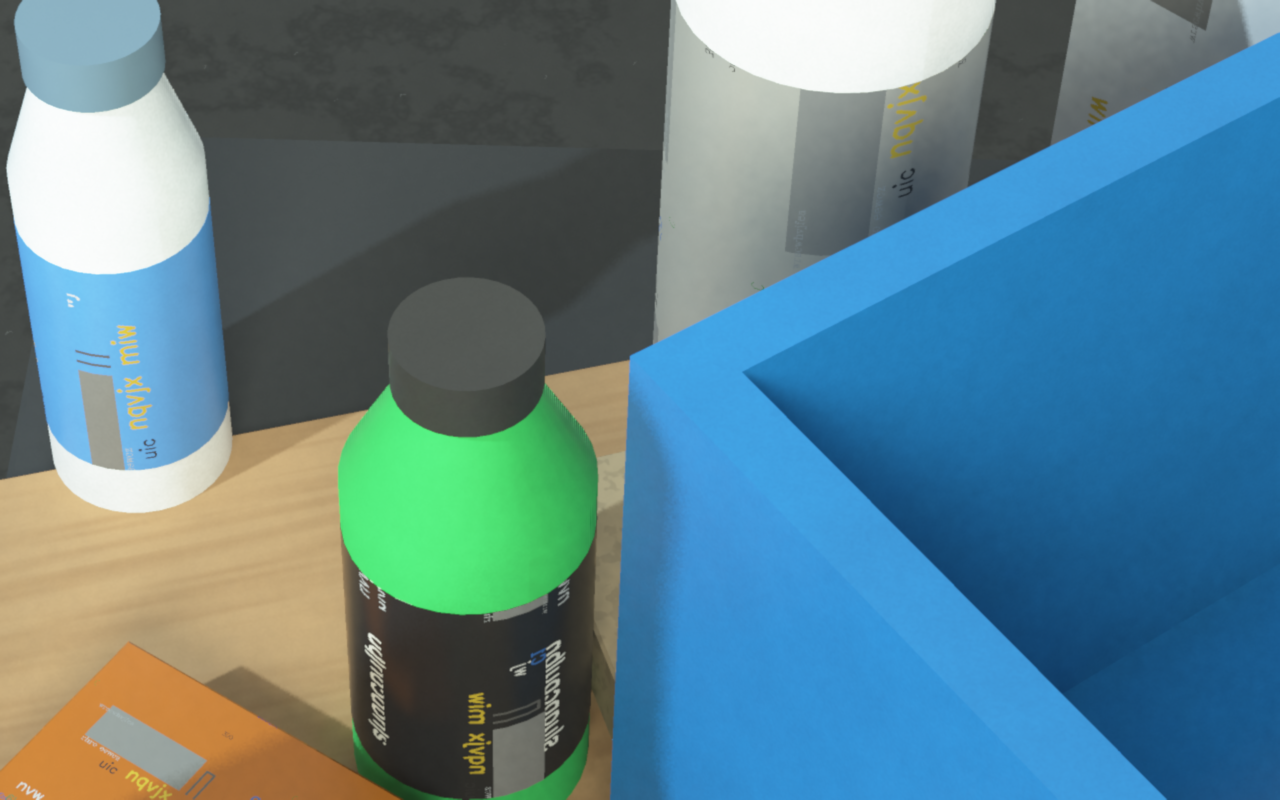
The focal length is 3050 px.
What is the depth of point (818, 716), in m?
0.521
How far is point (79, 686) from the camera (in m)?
0.683
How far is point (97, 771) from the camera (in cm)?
63.4
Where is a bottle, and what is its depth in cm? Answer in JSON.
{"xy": [469, 558], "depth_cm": 59.1}
